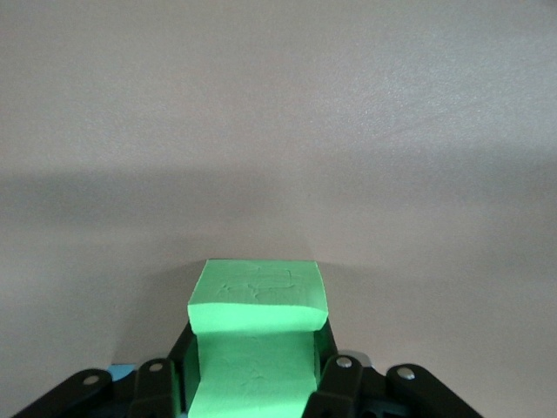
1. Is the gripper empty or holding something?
The gripper appears to be holding a green block-like object.
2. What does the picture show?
A bright green block-like object sits between the black jaws of a gripper, in front of a plain grey surface with a bit of light blue at the lower left.
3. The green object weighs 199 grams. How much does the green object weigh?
The green object weighs 199 grams.
4. The spot at (19, 127) is how far from the camera (inches)?
From the viewpoint of this photo, the spot at (19, 127) is 7.1 inches away.
5. Q: distance between the spot at (311, 79) and the green foam cube at (254, 335) (inches)?
The distance separating the spot at (311, 79) and the green foam cube at (254, 335) is roughly 5.1 inches.
6. Tell me how far into the scene the green foam cube at (254, 335) sits, measured from the camera. (in inches)
Seen from the camera, the green foam cube at (254, 335) lies at a depth of 5.4 inches.
